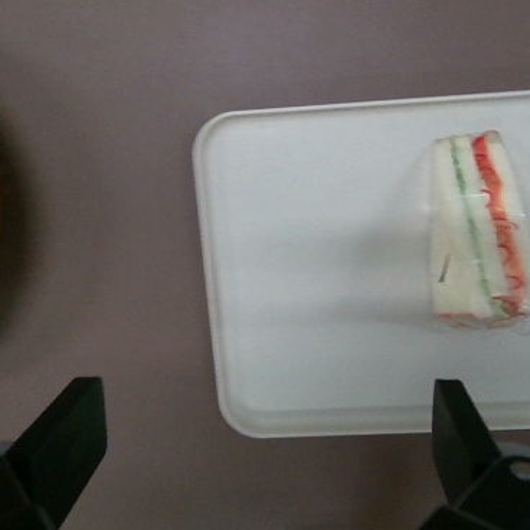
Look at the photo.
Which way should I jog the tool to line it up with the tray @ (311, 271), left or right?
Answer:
Right.
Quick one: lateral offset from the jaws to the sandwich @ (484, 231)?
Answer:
0.13 meters to the right.
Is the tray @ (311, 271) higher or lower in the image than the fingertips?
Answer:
Higher.
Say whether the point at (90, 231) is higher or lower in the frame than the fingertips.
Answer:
Higher.
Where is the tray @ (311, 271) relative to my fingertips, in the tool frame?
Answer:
0.01 meters to the right, 0.05 meters down, 0.28 meters forward.
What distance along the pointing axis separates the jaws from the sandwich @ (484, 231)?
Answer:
0.21 meters.
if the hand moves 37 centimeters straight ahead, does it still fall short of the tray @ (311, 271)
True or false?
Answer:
False.
